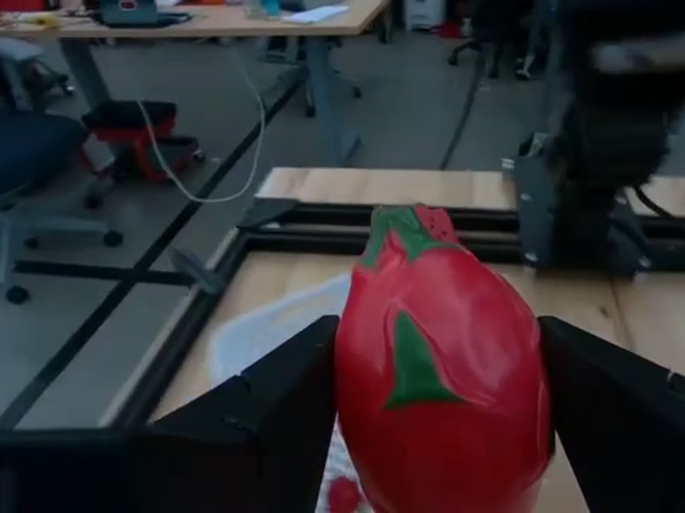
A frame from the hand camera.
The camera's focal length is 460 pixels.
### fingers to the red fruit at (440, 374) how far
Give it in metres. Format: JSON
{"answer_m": 0.028}

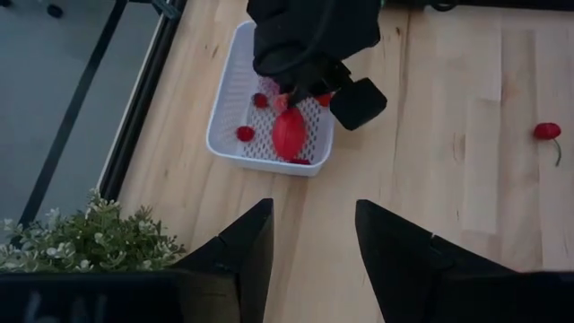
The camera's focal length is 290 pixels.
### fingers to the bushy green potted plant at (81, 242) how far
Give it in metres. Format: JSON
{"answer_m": 0.217}

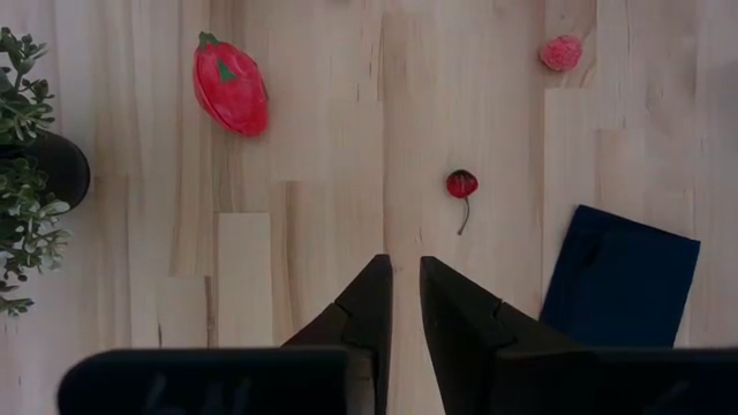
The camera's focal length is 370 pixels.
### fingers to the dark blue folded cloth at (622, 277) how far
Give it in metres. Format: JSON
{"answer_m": 0.290}

